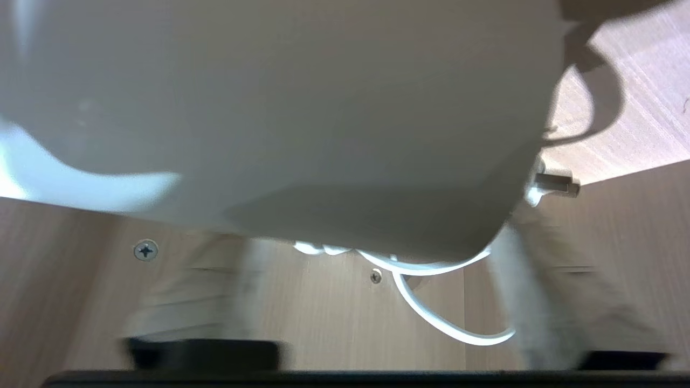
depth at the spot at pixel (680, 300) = 20 cm.
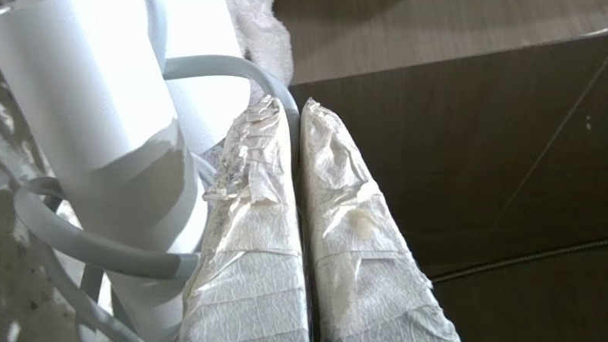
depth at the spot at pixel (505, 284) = 111 cm.
